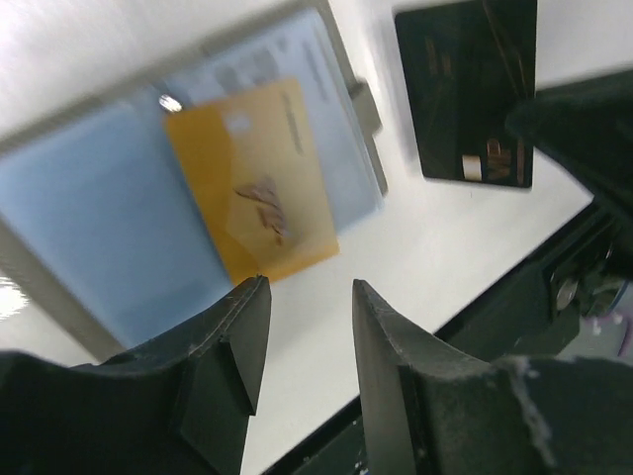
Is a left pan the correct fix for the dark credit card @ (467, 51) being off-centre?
No.

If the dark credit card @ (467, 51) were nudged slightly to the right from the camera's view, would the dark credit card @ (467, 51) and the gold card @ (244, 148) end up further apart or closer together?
Further apart.

